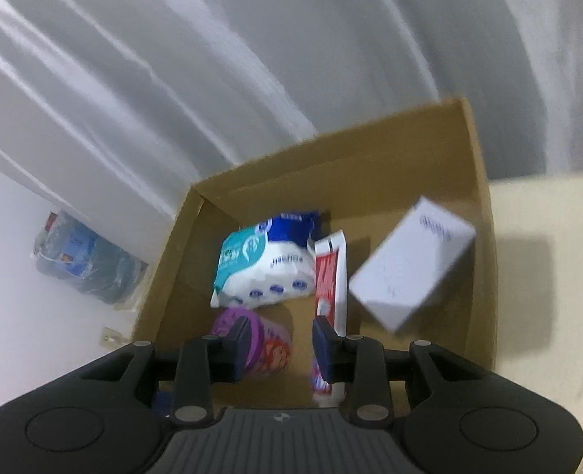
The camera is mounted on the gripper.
[INFO] est. distance point column 264, row 20 to the open cardboard box at column 326, row 144 (inches): 6
[INFO] shallower of the white carton at column 410, row 265 and the red toothpaste tube at column 328, row 273: white carton
[INFO] less depth (point column 188, row 305 vs point column 264, row 20): point column 264, row 20
[INFO] the open cardboard box at column 326, row 144 depth (from camera) (inches): 9
[INFO] measured distance point column 188, row 305 to the red toothpaste tube at column 328, row 273 (inches): 6
[INFO] camera range to point column 403, row 340 (inches): 8
